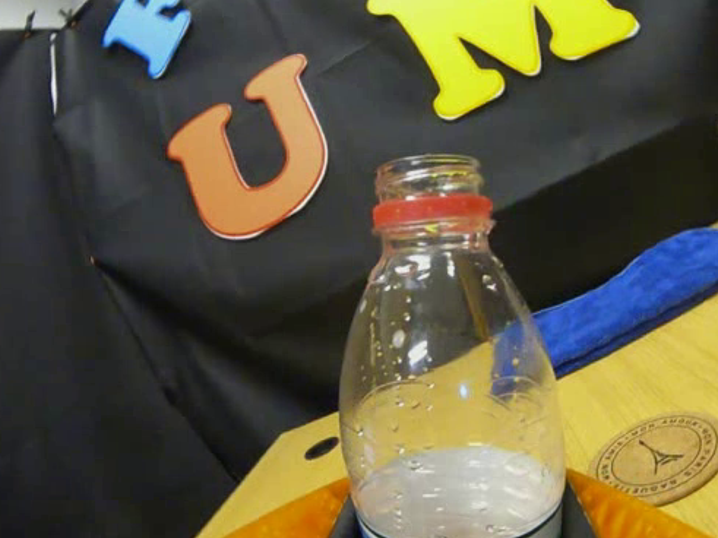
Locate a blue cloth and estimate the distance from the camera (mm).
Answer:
(652, 285), 399 mm

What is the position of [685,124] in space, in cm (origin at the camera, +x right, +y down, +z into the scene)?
(40.5, -22.1, 46.2)

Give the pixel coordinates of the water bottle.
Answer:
(451, 437)

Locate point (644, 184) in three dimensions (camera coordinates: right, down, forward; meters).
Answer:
(0.355, -0.127, 0.498)

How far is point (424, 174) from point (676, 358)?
12.68 inches

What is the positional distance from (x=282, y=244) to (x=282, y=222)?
0.117ft

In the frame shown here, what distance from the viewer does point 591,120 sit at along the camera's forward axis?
504 millimetres

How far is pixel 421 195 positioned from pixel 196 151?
69.3 centimetres

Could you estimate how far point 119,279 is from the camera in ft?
2.401

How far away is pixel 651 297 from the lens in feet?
1.250

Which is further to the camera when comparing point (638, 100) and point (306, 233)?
point (306, 233)

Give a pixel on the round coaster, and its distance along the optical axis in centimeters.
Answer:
(660, 456), 20.0 centimeters

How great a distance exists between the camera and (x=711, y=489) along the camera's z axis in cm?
15.3

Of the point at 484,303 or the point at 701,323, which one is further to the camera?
the point at 701,323

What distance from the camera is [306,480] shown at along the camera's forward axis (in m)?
0.443

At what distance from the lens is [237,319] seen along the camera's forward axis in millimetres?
693

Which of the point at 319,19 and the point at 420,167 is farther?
the point at 319,19

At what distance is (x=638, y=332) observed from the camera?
369 mm

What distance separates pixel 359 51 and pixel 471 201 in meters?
0.613

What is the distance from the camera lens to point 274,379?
2.329 feet
